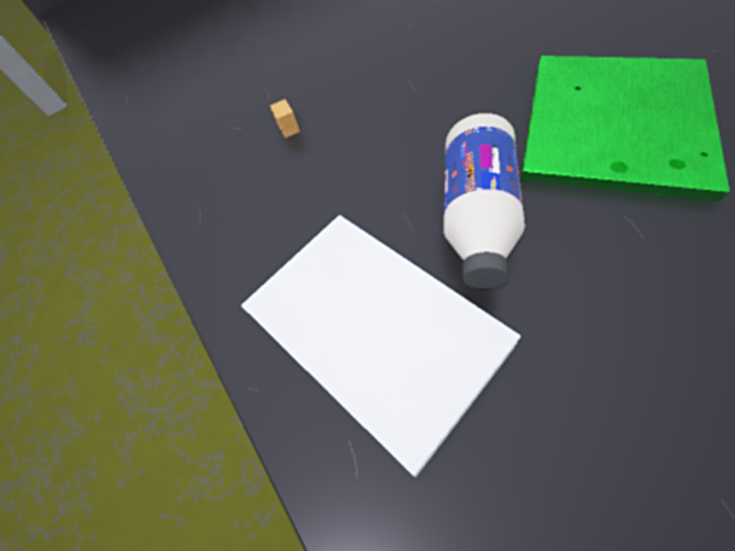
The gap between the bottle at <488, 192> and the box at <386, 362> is 1.1 cm.
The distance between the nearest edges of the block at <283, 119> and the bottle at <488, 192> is 17.4 cm.
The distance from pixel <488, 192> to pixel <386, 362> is 13.7 cm.
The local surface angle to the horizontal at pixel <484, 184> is 3°.
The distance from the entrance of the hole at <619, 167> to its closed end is 0.5 cm.
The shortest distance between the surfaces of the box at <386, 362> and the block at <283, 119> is 16.0 cm.
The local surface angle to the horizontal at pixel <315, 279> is 0°.
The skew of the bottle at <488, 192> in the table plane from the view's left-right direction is 83°.
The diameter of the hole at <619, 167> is 1.4 cm.
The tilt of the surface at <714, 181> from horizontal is 1°.
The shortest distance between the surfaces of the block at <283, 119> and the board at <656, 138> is 24.0 cm.
